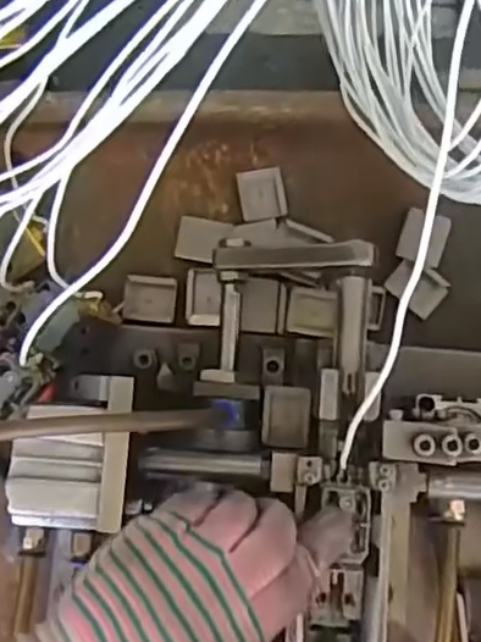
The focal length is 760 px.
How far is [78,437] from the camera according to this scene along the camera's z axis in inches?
14.17

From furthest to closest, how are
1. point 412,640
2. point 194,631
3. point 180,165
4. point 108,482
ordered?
point 180,165, point 412,640, point 108,482, point 194,631

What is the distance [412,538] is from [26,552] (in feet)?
0.67

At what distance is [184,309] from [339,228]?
0.10m

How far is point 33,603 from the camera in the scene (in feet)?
1.24

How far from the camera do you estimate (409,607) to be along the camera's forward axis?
0.41 meters

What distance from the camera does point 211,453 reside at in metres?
0.39

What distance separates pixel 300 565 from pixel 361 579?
50 millimetres

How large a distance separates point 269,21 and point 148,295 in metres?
0.20

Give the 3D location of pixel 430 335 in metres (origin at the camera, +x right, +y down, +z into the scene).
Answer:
(0.111, 0.008, 0.444)

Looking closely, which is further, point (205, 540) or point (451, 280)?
point (451, 280)

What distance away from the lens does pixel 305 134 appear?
459 mm

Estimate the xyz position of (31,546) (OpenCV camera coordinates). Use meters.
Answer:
(-0.102, 0.109, 0.376)

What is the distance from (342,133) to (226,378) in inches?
6.57

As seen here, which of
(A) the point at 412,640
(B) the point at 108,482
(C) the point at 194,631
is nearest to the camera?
(C) the point at 194,631

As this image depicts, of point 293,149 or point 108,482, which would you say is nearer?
point 108,482

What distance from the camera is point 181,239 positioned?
0.45 meters

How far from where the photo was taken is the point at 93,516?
35.3cm

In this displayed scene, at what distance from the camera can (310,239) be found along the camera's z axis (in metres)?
0.44

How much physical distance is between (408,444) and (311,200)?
0.554ft

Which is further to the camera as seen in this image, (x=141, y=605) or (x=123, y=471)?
(x=123, y=471)

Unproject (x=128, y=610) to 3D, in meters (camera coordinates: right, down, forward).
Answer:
(-0.045, 0.118, 0.316)

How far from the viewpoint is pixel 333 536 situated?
347 millimetres
